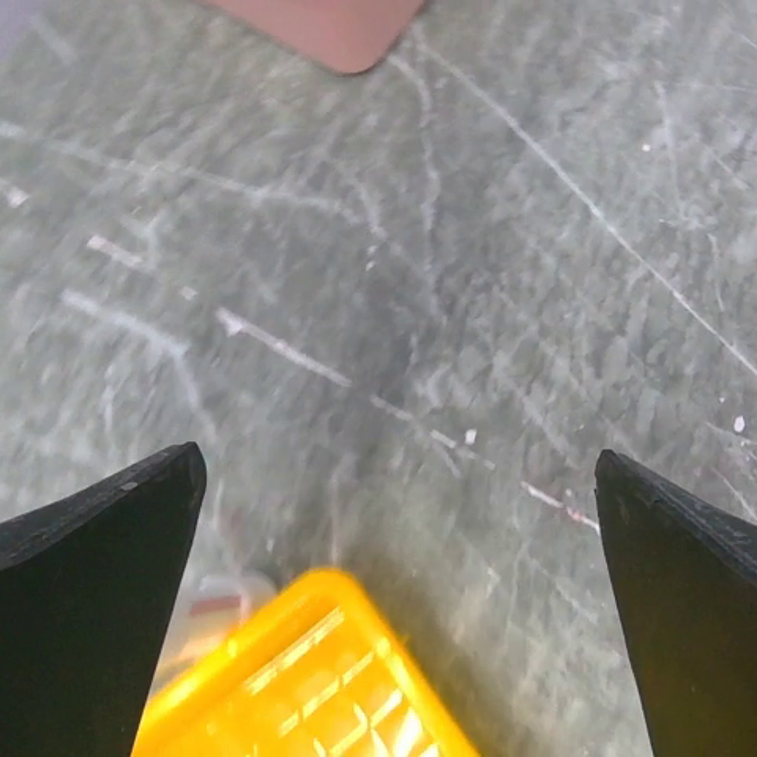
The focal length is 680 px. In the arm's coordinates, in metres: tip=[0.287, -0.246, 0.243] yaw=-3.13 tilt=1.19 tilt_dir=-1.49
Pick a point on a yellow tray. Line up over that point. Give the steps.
Yellow tray: pixel (308, 686)
Going straight down, the gripper lands at: (481, 538)
Gap right in the image ≈ -0.094 m
Gap up in the image ≈ -0.077 m
Image right, in the arm's axes = (cos(yaw), sin(yaw)) = (cos(-3.13), sin(-3.13)) = (-1.000, -0.012)
Image up, in the arm's axes = (-sin(yaw), cos(yaw)) = (0.012, -1.000)
Move = gap right · image right + gap up · image up = -0.094 · (-1.000, -0.012) + (-0.077) · (0.012, -1.000) = (0.093, 0.078) m
New position = tip + move = (0.287, -0.246) + (0.093, 0.078) = (0.380, -0.168) m
Distance to move = √(0.093² + 0.078²) = 0.121 m
Lined up to begin with (within 0.02 m)? 0.121 ≥ 0.02, so no
